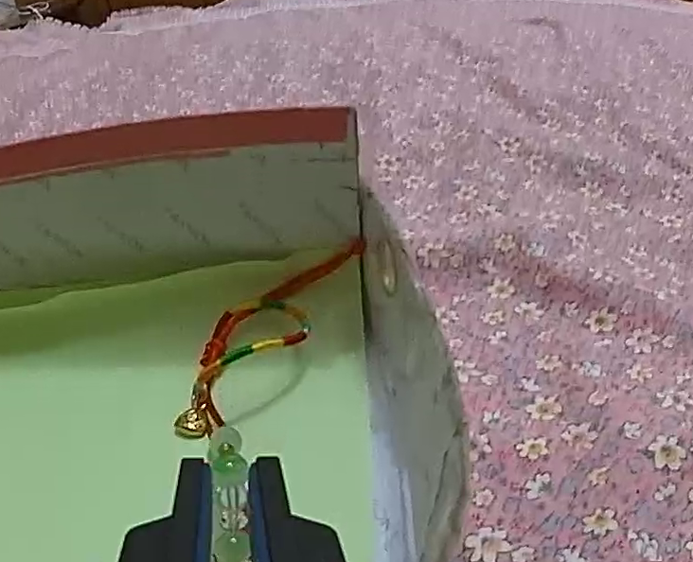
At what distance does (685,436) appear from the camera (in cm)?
15.2

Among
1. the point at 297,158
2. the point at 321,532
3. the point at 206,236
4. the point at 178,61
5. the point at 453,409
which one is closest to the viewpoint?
the point at 321,532

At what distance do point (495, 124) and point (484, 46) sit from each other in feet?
0.408

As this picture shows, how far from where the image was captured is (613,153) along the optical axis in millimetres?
297

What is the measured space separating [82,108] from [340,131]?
1.075 feet

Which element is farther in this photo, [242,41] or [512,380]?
[242,41]

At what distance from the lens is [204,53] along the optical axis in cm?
47.2

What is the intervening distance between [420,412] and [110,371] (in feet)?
0.382

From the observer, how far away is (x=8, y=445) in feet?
0.575

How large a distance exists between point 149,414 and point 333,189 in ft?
0.326

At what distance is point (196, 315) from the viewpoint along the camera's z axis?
0.210m

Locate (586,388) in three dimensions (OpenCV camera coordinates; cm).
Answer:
(8.1, 3.3, 18.0)

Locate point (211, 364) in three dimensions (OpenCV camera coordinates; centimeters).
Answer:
(-4.7, 2.9, 19.8)

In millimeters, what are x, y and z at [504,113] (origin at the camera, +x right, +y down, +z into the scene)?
(98, -101, 336)

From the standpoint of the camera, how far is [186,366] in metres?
0.201

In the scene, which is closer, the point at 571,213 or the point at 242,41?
the point at 571,213

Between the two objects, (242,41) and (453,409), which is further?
(242,41)

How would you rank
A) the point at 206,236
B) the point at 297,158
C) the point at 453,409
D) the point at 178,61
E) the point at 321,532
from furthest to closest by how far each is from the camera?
the point at 178,61, the point at 206,236, the point at 297,158, the point at 453,409, the point at 321,532

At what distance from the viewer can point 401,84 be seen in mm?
379

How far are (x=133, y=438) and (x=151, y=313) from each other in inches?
1.99

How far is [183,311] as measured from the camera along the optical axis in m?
0.210

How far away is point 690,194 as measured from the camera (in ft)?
0.871
